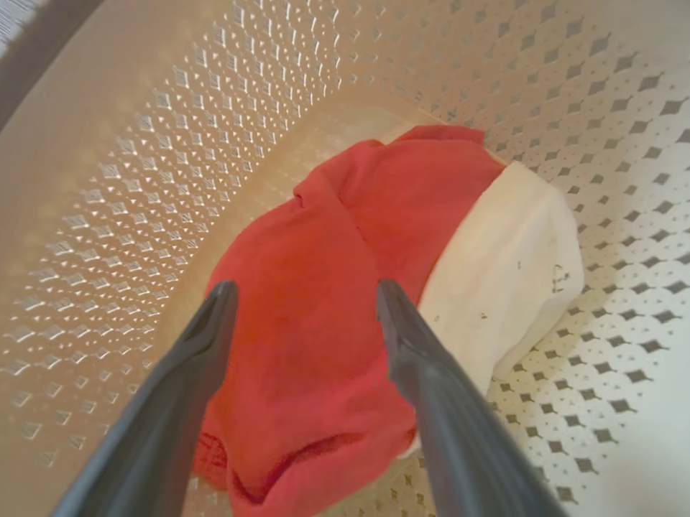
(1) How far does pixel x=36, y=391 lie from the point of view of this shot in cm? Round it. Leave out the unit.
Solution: 14
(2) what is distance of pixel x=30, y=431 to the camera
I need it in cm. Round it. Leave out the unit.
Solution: 13
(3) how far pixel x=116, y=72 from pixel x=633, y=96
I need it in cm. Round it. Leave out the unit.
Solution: 20
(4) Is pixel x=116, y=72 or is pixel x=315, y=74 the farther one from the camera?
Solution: pixel x=315, y=74
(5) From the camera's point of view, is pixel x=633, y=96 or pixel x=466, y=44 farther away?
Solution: pixel x=466, y=44
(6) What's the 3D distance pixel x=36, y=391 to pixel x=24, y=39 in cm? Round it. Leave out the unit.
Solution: 14
